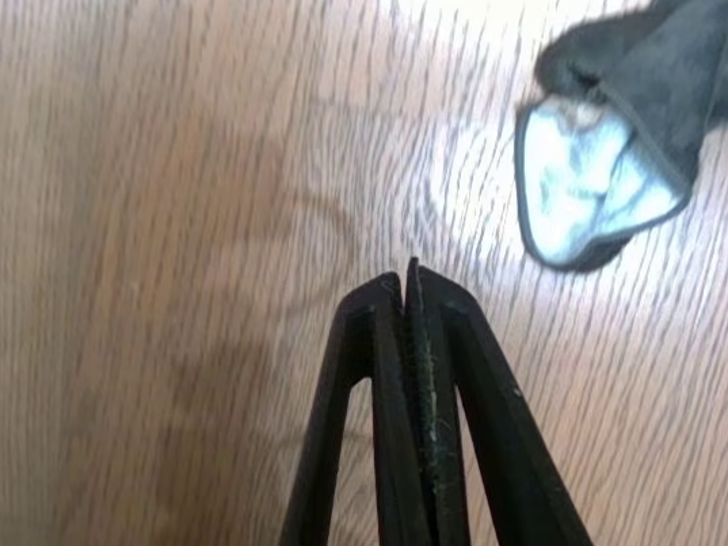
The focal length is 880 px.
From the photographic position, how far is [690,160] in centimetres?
46.9

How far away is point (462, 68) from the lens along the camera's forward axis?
515 millimetres

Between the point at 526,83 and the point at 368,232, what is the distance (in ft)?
0.410

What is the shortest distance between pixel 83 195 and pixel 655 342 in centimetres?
35.7

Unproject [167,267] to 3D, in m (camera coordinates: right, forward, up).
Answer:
(-0.121, 0.531, 0.004)

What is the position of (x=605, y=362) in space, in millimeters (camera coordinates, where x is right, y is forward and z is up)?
(146, 537, -54)

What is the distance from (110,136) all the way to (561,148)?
0.862ft

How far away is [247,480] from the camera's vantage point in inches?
21.62

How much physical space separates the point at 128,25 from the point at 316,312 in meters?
0.200

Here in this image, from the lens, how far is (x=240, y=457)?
546 mm

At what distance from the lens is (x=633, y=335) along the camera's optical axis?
0.535 meters

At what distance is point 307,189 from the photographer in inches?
20.63

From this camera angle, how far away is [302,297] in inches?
20.95

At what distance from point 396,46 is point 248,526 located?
0.309 metres

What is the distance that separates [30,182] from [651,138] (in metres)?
0.356

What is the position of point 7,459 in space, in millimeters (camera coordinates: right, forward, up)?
(-231, 549, -120)

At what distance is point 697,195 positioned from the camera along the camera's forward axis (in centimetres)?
52.5

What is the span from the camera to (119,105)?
0.519 meters
